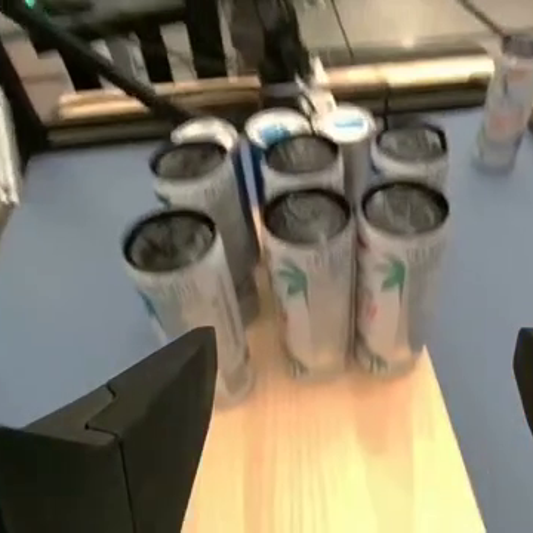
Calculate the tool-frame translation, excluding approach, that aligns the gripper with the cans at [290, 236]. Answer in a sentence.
To center the cans at [290, 236] on the tool axis, the gripper moves 1.3 inches to the left and 1.0 inches down.
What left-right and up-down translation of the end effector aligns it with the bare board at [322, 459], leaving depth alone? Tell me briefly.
0.6 inches to the left and 7.7 inches down, roughly.
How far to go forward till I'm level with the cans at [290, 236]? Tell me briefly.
The cans at [290, 236]: 6.9 inches.
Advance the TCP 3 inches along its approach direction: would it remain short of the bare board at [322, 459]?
Yes
